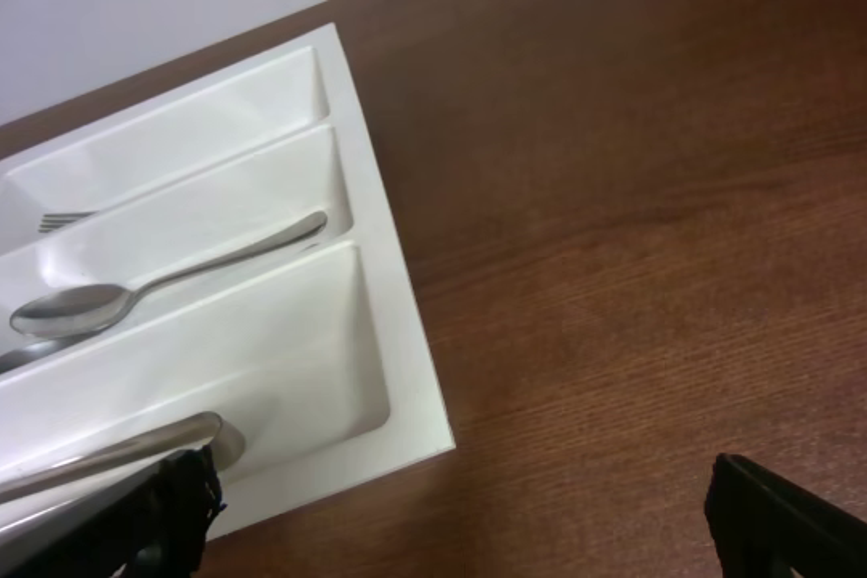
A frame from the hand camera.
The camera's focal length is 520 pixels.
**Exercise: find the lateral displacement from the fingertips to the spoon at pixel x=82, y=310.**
left: 223 mm

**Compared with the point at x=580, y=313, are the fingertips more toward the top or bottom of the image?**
bottom

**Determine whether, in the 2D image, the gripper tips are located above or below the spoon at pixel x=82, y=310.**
below

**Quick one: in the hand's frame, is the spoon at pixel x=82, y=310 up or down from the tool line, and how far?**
down: 69 mm

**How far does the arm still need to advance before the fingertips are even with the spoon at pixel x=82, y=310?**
200 mm

